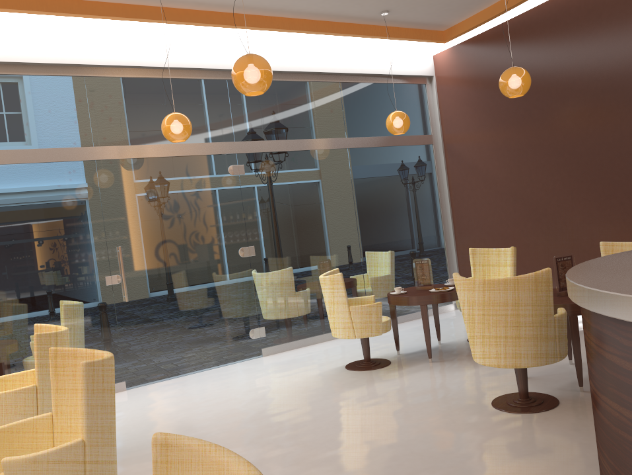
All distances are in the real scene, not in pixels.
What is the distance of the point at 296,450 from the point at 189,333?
306 centimetres

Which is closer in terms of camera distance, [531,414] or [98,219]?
[531,414]

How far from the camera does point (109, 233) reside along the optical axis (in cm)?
632

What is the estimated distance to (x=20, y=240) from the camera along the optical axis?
231 inches

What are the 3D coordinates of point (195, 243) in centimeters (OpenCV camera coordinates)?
(-140, 7, 680)

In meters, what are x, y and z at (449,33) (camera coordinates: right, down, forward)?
(1.85, -2.83, 8.15)

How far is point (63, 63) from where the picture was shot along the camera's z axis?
6093mm

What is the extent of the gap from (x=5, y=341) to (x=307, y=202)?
377 centimetres

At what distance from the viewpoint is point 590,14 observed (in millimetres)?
6442

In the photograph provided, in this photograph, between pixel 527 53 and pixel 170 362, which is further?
pixel 527 53

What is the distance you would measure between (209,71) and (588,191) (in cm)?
465

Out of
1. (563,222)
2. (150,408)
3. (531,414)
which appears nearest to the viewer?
(531,414)

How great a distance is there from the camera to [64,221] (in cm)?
610

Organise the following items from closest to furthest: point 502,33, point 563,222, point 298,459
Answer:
point 298,459
point 563,222
point 502,33

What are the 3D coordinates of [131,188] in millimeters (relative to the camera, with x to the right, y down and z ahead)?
(-2039, -543, 6461)

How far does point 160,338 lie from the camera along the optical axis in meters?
6.54

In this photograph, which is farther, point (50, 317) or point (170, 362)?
point (170, 362)

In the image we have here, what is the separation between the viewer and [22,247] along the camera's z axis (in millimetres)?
5886

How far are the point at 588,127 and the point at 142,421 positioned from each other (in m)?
5.63

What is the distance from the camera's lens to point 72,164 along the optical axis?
6170 mm

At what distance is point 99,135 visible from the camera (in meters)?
6.32

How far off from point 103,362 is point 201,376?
3952mm

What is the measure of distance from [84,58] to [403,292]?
4.17m
